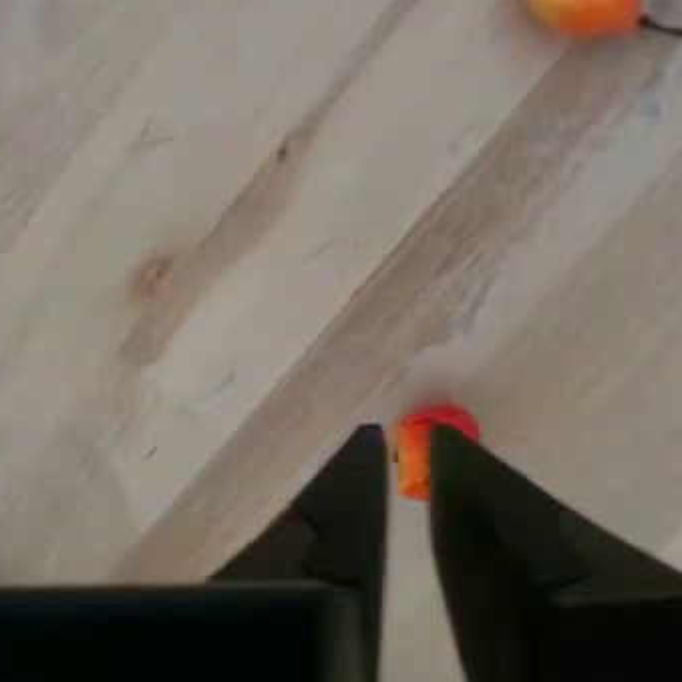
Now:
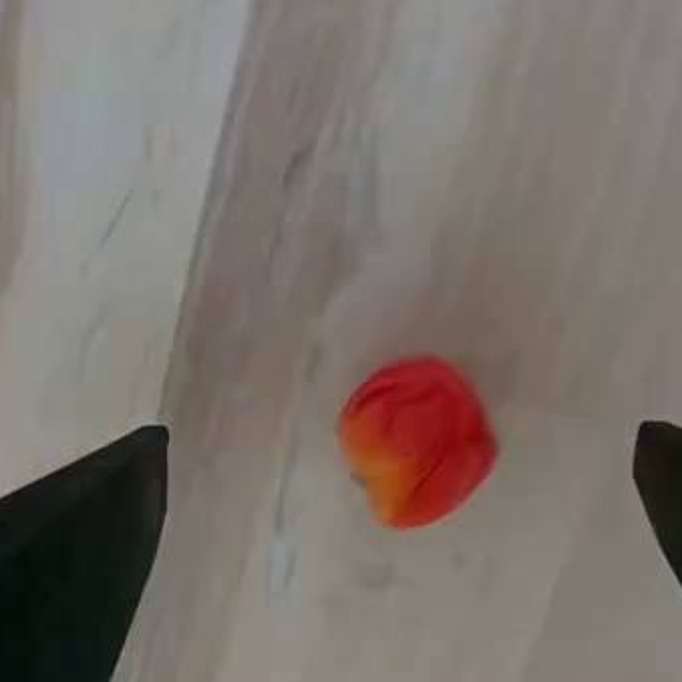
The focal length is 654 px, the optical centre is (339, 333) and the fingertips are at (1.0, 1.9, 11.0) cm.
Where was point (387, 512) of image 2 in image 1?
[404, 481]
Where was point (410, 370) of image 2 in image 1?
[448, 415]
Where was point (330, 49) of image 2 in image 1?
[499, 211]
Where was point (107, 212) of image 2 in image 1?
[323, 240]
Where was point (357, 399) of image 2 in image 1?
[413, 418]
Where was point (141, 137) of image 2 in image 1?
[364, 210]
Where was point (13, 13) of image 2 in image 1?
[328, 106]
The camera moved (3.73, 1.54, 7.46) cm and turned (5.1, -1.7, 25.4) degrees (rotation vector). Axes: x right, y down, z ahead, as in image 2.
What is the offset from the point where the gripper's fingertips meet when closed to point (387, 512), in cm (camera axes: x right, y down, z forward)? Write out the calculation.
In image 1: (404, 481)
Lens distortion: small
Without the rotation = (404, 481) rotated by (-5.1, 1.7, -25.4) degrees = (496, 494)
Shift in x = 496 - 387 = 109 px
Pixels from centre = 496 - 339 = 157 px
Depth = (focal length * move right - pixels from centre * move ahead) / shift = (654 * 3.73 - 157 * 7.46) / 109 = (2439.42 - 1171.22) / 109 = 1268.2 / 109 = 11.6 cm
Right of the camera = (x - centre x) * depth / focal length = (387 - 339) * 11.6 / 654 = 0.9 cm
Down from the camera = (y - centre y) * depth / focal length = (512 - 333) * 11.6 / 654 = 3.2 cm
Offset = (right, down, depth) - fingertips = (0.9, 3.2, 11.6) - (1.0, 1.9, 11.0) = (-0.1, 1.3, 0.6) cm
Would the fingertips close on that exact spot? maybe
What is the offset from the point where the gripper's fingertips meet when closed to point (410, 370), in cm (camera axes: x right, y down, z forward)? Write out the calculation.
In image 1: (448, 415)
Lens distortion: small
Without the rotation = (448, 415) rotated by (-5.1, 1.7, -25.4) degrees = (507, 413)
Shift in x = 507 - 410 = 97 px
Pixels from centre = 507 - 339 = 168 px
Depth = (focal length * move right - pixels from centre * move ahead) / shift = (654 * 3.73 - 168 * 7.46) / 97 = (2439.42 - 1253.28) / 97 = 1186.14 / 97 = 12.2 cm
Right of the camera = (x - centre x) * depth / focal length = (410 - 339) * 12.2 / 654 = 1.3 cm
Down from the camera = (y - centre y) * depth / focal length = (370 - 333) * 12.2 / 654 = 0.7 cm
Offset = (right, down, depth) - fingertips = (1.3, 0.7, 12.2) - (1.0, 1.9, 11.0) = (0.3, -1.2, 1.2) cm
Would the fingertips close on that exact spot? no
